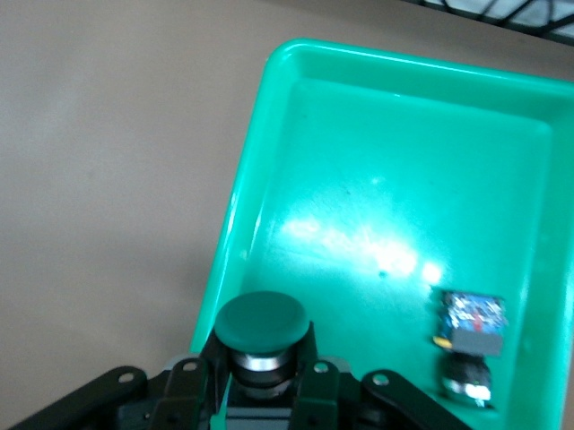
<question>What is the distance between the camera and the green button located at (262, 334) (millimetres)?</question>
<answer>Depth: 131 millimetres.</answer>
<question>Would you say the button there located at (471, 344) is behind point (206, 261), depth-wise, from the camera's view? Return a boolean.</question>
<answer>False</answer>
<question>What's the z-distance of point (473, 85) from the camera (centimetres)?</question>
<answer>Maybe 25.8 centimetres.</answer>
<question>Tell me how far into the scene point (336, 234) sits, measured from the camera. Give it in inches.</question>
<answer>Depth: 10.9 inches.</answer>
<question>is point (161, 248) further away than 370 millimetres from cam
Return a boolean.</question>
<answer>False</answer>
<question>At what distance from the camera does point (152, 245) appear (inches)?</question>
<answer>The camera is 11.4 inches from point (152, 245).</answer>
